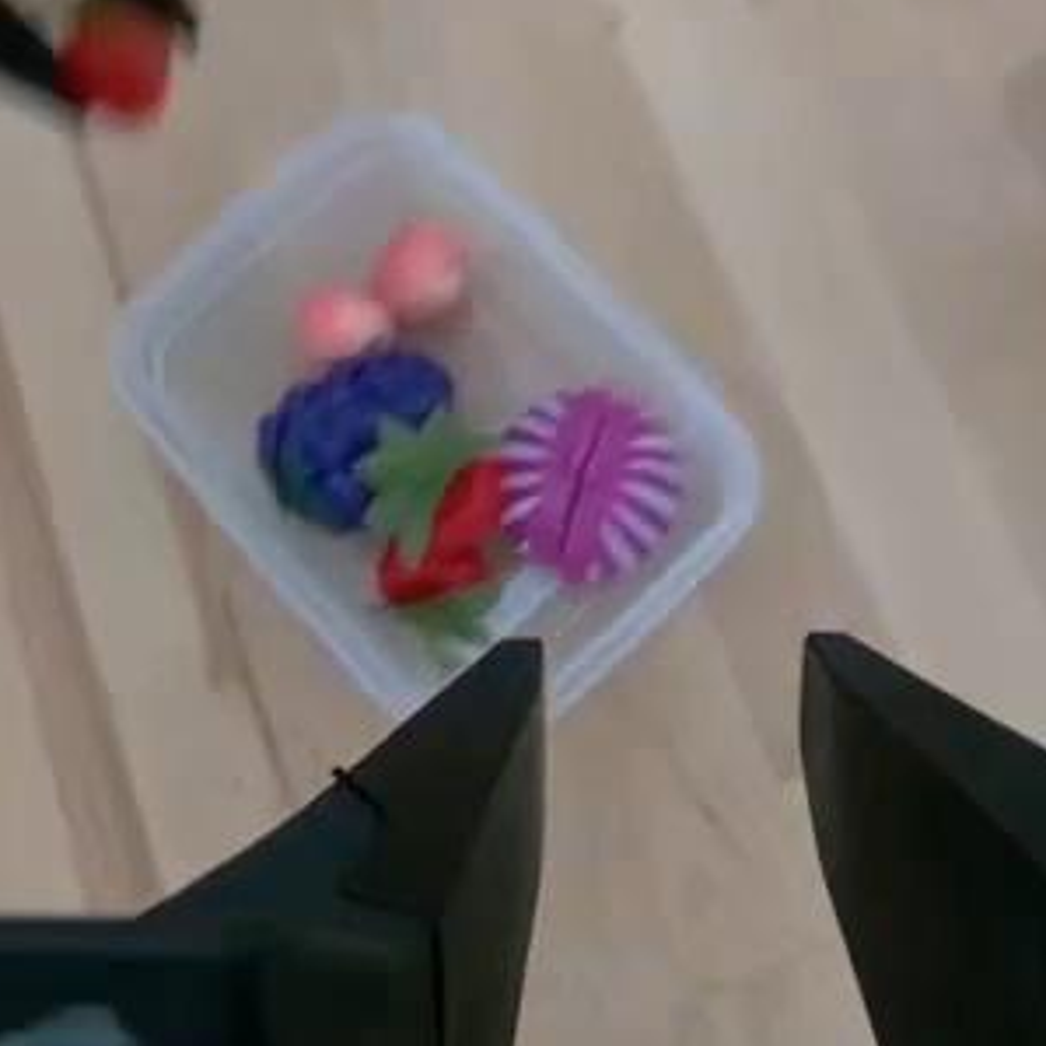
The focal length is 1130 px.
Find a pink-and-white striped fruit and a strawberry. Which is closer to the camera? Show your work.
Pink-and-white striped fruit: at (592, 460), depth ≈ 31.3 cm
Strawberry: at (117, 50), depth ≈ 22.4 cm
Comparison: 22.4 < 31.3
Answer: strawberry
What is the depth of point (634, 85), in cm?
38.5
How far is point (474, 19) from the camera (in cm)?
39.6
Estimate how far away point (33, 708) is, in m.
0.359
